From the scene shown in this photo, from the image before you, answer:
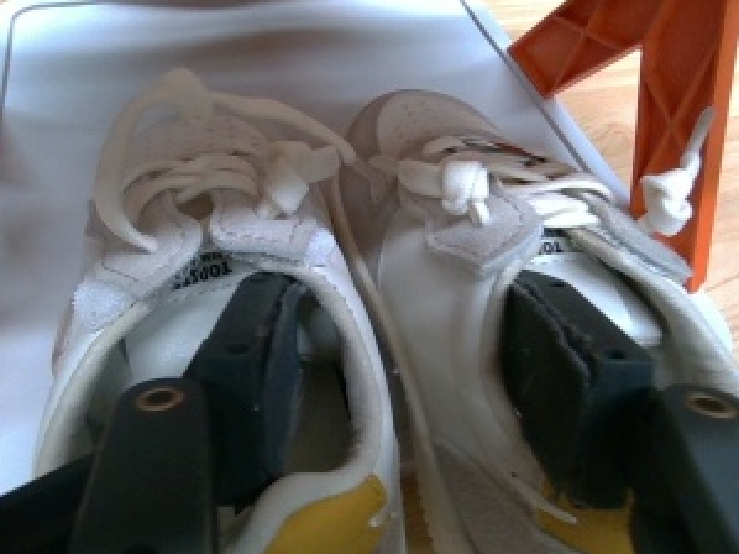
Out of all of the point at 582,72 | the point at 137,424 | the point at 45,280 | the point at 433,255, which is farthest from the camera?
the point at 582,72

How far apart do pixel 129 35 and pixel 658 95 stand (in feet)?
0.737

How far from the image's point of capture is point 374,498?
0.232 ft

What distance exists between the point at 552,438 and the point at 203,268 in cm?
6.8

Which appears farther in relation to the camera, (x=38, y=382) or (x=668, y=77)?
(x=668, y=77)

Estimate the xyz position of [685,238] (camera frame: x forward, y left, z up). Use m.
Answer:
(0.185, -0.107, 0.013)

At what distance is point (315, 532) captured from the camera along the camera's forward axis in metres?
0.064

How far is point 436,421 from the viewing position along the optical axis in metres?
0.100

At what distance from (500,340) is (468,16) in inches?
9.40

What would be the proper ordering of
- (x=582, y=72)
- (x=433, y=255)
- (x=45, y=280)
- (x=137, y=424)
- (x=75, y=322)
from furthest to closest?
(x=582, y=72) > (x=45, y=280) > (x=433, y=255) > (x=75, y=322) > (x=137, y=424)

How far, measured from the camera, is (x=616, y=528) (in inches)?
3.10

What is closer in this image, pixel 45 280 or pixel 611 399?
pixel 611 399

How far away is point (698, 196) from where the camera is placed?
0.581 feet

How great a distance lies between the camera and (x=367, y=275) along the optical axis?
12.8 centimetres

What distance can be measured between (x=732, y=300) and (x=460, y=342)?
6.22 inches

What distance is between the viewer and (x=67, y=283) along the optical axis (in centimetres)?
16.9

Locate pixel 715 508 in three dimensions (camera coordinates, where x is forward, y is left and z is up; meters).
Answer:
(0.053, -0.034, -0.022)

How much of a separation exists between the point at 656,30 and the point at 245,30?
0.577 feet

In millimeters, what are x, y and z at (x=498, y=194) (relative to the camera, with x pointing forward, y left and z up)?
(117, -28, 18)

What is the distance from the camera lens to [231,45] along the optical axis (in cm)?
24.9

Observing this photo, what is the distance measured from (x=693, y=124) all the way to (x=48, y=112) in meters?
0.237

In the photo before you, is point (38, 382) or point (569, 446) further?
point (38, 382)

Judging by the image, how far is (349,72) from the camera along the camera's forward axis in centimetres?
24.6
